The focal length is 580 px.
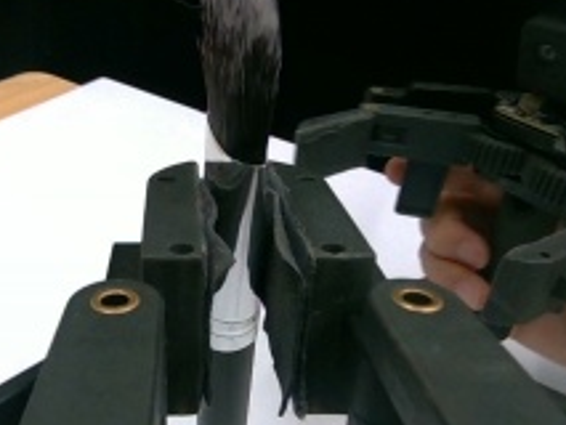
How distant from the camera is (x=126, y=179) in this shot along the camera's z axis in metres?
0.464

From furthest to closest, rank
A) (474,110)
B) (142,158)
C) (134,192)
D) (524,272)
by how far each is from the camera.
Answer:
1. (142,158)
2. (134,192)
3. (474,110)
4. (524,272)

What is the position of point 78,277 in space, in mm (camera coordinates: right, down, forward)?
(-130, 41, 349)

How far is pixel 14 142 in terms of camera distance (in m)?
0.473

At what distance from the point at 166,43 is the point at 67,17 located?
0.908 ft

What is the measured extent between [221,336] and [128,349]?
0.124 feet

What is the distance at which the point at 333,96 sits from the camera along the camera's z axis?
976 mm

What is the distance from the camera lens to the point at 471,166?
256mm

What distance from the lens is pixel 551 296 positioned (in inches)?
7.05

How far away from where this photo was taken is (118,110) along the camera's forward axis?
57.3 cm

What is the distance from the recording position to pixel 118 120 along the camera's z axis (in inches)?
21.80

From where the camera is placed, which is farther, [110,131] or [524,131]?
[110,131]

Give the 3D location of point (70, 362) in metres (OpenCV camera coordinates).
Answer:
(-0.024, 0.017, 0.061)

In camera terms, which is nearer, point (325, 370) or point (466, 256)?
point (325, 370)

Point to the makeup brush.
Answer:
(235,118)

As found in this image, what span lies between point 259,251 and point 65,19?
51.21 inches

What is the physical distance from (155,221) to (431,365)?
0.045 metres

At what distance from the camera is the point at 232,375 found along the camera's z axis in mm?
109
